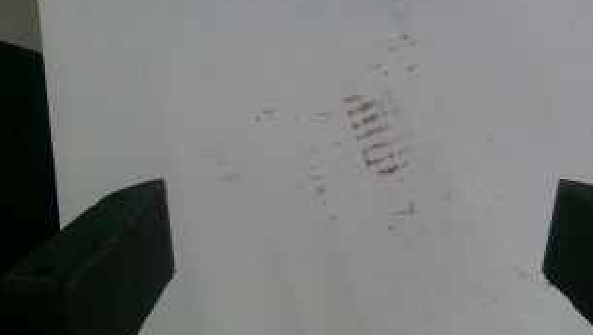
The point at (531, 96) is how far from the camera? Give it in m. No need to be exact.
0.35 m
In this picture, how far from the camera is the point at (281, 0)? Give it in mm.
376 mm
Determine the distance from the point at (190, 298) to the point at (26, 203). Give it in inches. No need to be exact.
10 in
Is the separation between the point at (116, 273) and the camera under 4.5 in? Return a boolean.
true
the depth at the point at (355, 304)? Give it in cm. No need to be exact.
29 cm
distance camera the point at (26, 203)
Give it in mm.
429 mm
